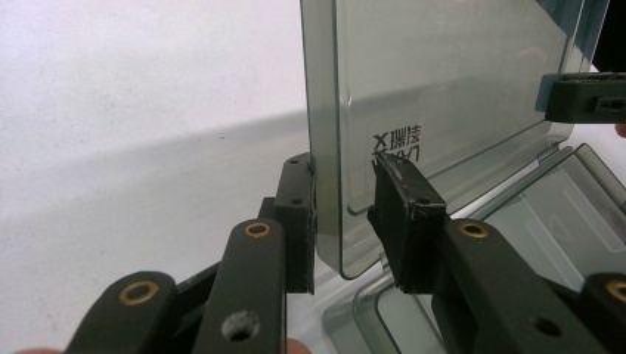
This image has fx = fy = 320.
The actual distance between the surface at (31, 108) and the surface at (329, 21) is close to 11.5 centimeters.
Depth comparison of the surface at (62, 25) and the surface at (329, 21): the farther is the surface at (62, 25).
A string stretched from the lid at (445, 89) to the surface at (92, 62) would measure 15.8 centimeters.
